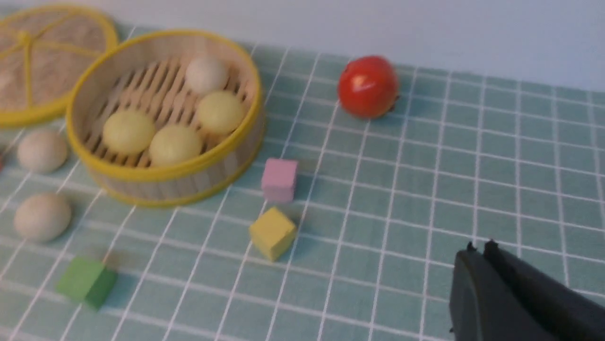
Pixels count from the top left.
### Before the grasp: does the basket seen at x=133, y=79 fit within a 36 cm grip aperture? True or false?
True.

### Give the depth of the basket seen at x=133, y=79 relative to the camera.
56.4 cm.

